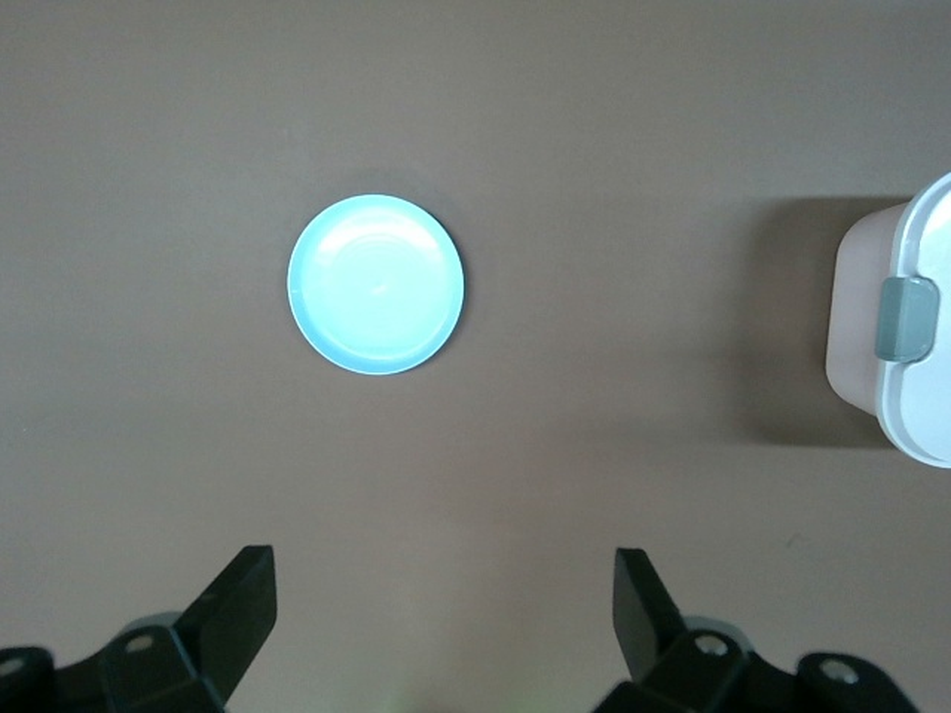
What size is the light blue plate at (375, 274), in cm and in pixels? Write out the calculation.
Actual size ≈ 18.4 cm
Edges: (375, 195), (375, 373)
Size in the image = 373 - 195 = 178 px
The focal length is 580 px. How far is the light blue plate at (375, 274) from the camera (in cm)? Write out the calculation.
Distance from the camera = focal length × actual size / size in the image = 580 × 18.4 / 178 = 60.0 cm
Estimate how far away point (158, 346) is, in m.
0.64
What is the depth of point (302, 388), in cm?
63.5
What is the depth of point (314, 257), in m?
0.60
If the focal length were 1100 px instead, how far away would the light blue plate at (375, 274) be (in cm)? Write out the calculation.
Distance from the camera = focal length × actual size / size in the image = 1100 × 18.4 / 178 = 113.7 cm
